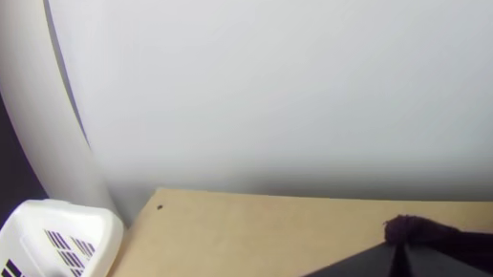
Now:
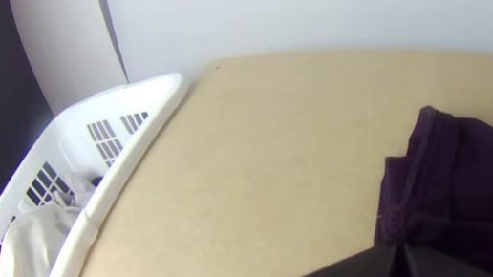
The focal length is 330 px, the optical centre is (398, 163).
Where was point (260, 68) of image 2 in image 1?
[206, 221]
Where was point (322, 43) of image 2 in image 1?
[300, 157]
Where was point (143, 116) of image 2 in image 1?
[91, 247]
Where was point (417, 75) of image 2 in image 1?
hidden
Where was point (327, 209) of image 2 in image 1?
out of view
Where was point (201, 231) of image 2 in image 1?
out of view
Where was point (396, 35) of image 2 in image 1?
[397, 151]
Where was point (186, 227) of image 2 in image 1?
out of view
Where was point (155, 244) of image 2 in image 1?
out of view
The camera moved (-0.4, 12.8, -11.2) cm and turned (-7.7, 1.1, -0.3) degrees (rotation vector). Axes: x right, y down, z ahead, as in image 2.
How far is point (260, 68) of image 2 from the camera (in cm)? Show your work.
Match in image 1: (206, 221)
Lens distortion: too large to triangulate
Depth ≈ 35.5 cm
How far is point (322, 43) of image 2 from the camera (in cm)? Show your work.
Match in image 1: (300, 157)
Lens distortion: too large to triangulate
Depth ≈ 47.9 cm
